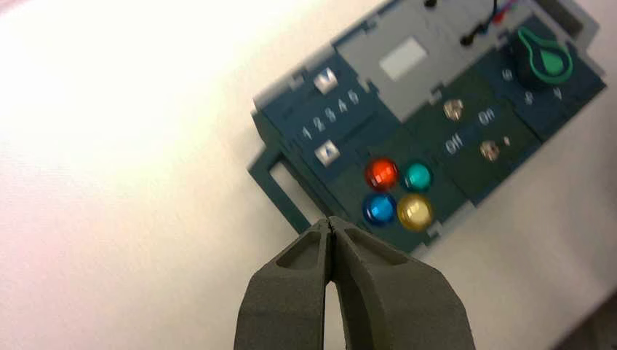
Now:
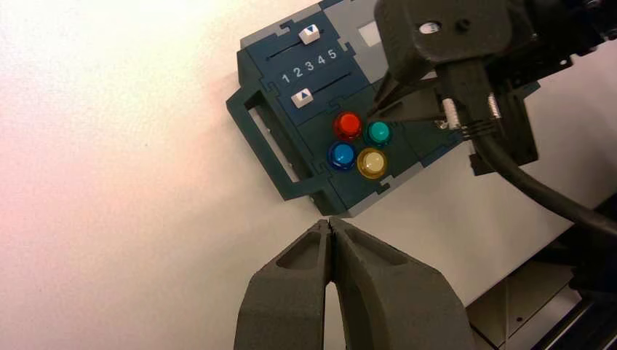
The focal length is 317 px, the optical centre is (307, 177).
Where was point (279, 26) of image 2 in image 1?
[292, 78]
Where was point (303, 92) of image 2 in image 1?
[326, 145]
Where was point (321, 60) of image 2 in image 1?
[341, 104]
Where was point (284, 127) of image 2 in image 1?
[312, 187]
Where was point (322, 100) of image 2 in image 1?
[349, 150]
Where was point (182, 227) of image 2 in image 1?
[222, 296]
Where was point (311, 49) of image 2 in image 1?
[329, 94]
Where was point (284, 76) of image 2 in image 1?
[304, 130]
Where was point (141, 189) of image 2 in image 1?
[178, 261]
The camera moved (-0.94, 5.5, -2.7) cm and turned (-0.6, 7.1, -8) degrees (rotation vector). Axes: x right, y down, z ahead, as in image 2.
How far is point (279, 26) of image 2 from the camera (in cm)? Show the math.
Match in image 1: (292, 78)
Lens distortion: small
Corrected for the turn = (292, 78) rotated by (0.6, -7.1, 8) degrees = (267, 69)
Disparity in y = 69 − 26 = 43 px
Pixels from centre = 69 − 177 = -108 px
Depth = (focal length × move down − pixels from centre × move ahead) ÷ disparity = (317 × 5.5 − (-108) × (-2.7)) ÷ 43 = (1743.5 − 291.6) ÷ 43 = 1451.9 ÷ 43 = 33.8 cm
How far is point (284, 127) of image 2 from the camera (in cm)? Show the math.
Match in image 1: (312, 187)
Lens distortion: small
Corrected for the turn = (312, 187) rotated by (0.6, -7.1, 8) degrees = (271, 182)
Disparity in y = 182 − 127 = 55 px
Pixels from centre = 182 − 177 = 5 px
Depth = (focal length × move down − pixels from centre × move ahead) ÷ disparity = (317 × 5.5 − 5 × (-2.7)) ÷ 55 = (1743.5 − (-13.5)) ÷ 55 = 1757 ÷ 55 = 31.9 cm
